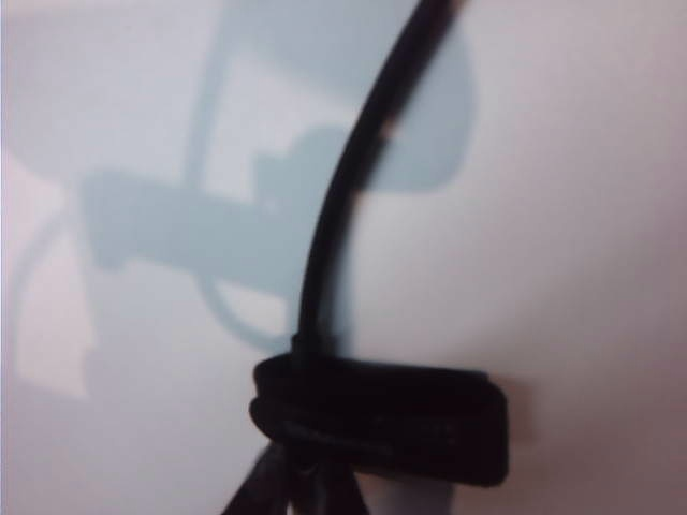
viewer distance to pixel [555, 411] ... 9 centimeters
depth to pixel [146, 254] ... 10 centimeters
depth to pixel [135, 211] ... 10 centimeters
